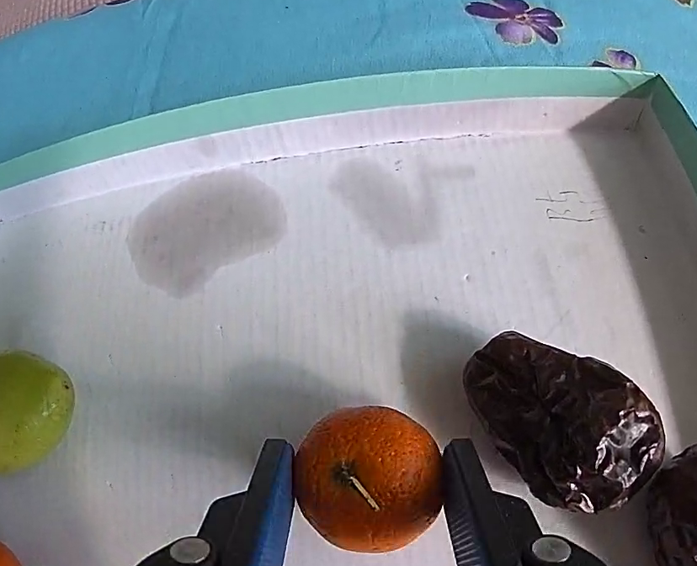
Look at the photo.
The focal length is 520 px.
Q1. I'm trying to figure out if the spot at pixel <595, 245> or the spot at pixel <327, 426> is closer to the camera. Which? Reply in plain English.
A1. That's the spot at pixel <327, 426>.

Q2. I'm trying to figure out if the spot at pixel <61, 306> or the spot at pixel <140, 495> is closer to the camera. Which? Reply in plain English.
A2. That's the spot at pixel <140, 495>.

Q3. I want to know how far the spot at pixel <641, 171> is from the camera. No need to be exact. Reply in plain English.
A3. Depth: 172 millimeters.

Q4. i need the depth for the spot at pixel <296, 146>
No need to be exact. Reply in plain English.
A4. I'd estimate 188 millimeters.

Q5. Let me know the depth of the spot at pixel <505, 161>. No need to be exact. Reply in plain English.
A5. Maybe 180 millimeters.

Q6. how far the spot at pixel <140, 495> from the spot at pixel <641, 171>
No need to be exact. Reply in plain English.
A6. Roughly 209 millimeters in a straight line.

